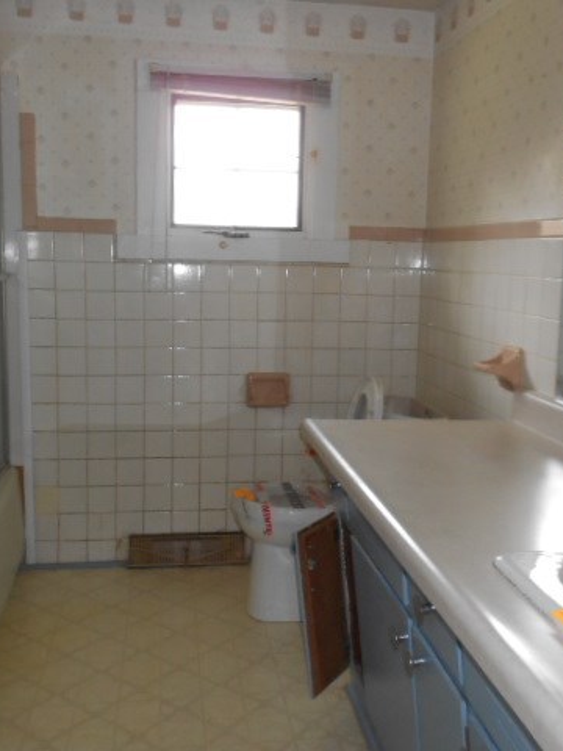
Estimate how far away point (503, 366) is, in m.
2.40
